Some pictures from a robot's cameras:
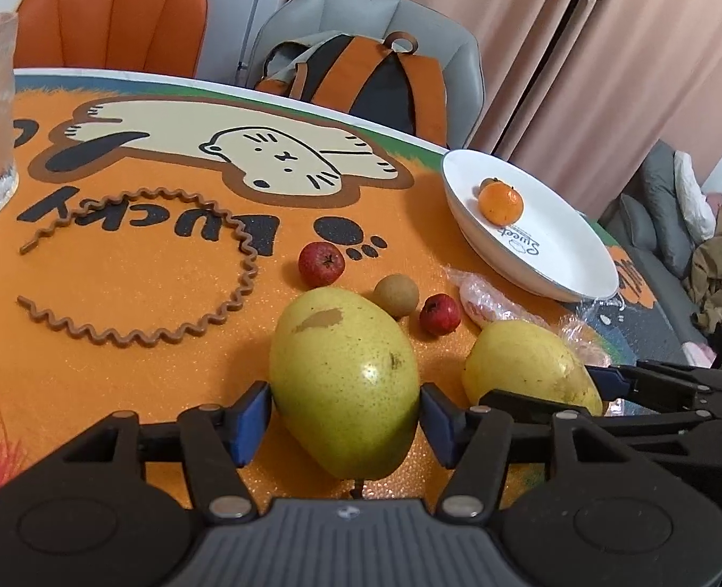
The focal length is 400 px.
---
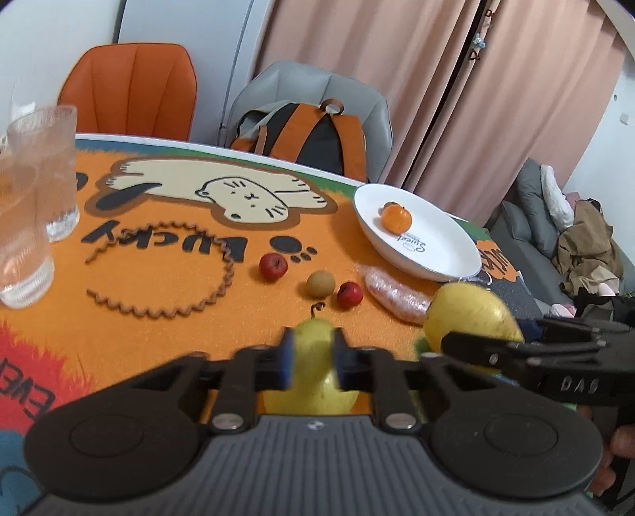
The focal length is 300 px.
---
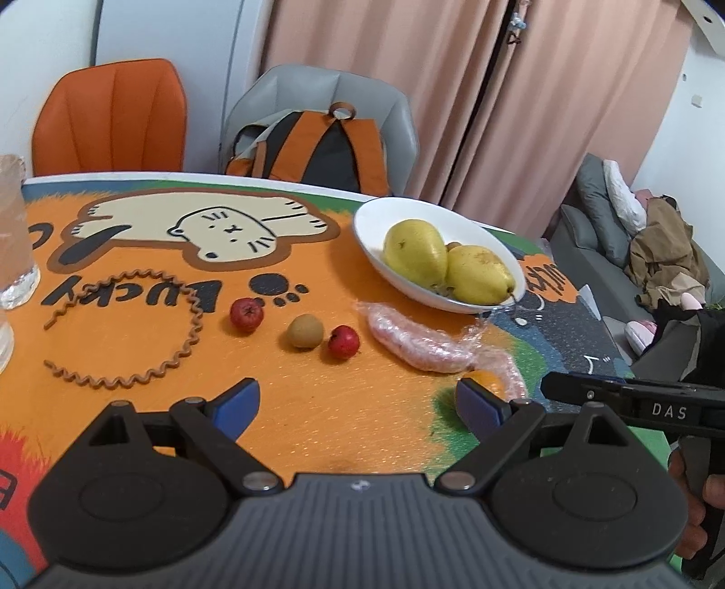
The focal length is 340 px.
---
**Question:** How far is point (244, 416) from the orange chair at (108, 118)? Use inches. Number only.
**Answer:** 40.3

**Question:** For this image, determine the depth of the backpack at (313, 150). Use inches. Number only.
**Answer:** 26.2

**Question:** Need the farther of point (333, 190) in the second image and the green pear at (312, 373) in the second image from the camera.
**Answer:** point (333, 190) in the second image

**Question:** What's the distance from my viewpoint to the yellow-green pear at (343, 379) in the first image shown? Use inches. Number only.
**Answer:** 5.0

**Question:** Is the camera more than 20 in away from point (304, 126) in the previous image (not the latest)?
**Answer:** Yes

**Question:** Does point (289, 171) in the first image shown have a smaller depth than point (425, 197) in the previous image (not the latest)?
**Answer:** Yes

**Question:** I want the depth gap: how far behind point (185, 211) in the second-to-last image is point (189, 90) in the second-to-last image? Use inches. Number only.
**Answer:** 17.4

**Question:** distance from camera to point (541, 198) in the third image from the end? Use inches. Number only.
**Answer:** 16.1

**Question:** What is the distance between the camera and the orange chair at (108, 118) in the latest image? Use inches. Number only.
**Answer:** 25.6

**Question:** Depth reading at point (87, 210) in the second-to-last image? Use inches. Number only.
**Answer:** 10.4

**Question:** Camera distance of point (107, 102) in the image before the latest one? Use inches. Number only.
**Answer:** 26.3

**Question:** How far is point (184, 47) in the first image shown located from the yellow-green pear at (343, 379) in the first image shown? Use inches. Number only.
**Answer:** 35.8

